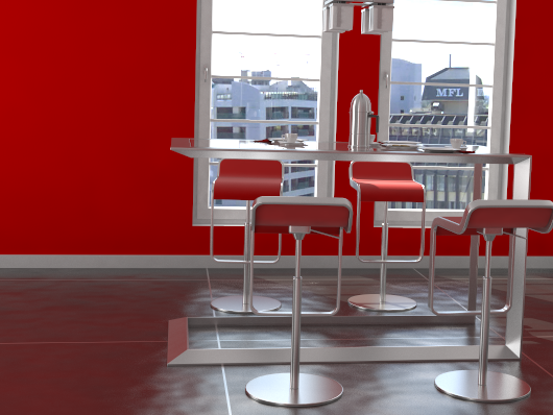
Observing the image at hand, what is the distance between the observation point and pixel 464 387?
4.01 meters

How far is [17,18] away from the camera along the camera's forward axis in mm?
6256

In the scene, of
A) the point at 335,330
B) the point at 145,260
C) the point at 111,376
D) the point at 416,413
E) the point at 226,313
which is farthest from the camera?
the point at 145,260

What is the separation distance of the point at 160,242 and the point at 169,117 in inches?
34.6

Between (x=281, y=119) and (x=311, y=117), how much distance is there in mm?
221

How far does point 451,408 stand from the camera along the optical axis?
3.78 meters

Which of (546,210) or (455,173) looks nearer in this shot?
(546,210)

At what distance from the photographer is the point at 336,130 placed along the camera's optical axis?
259 inches

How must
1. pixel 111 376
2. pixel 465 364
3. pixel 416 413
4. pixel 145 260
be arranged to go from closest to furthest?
pixel 416 413 → pixel 111 376 → pixel 465 364 → pixel 145 260

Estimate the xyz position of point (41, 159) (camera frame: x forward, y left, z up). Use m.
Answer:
(6.39, 1.60, 0.33)

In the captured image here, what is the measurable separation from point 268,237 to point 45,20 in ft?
6.98

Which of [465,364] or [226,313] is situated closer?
[465,364]

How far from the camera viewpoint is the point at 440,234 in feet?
13.5

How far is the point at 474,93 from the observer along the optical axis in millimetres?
6775

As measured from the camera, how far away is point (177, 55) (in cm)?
640

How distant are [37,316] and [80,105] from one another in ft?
5.81

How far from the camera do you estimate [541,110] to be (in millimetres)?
6719

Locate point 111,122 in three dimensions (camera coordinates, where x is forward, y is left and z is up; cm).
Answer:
(641, 113, 59)

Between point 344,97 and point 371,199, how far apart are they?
4.67ft

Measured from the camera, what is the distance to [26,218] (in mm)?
6435

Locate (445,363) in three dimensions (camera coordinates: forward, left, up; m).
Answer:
(4.40, -0.80, -0.74)

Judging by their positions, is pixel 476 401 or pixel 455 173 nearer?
pixel 476 401

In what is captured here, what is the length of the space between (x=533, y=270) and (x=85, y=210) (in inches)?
129
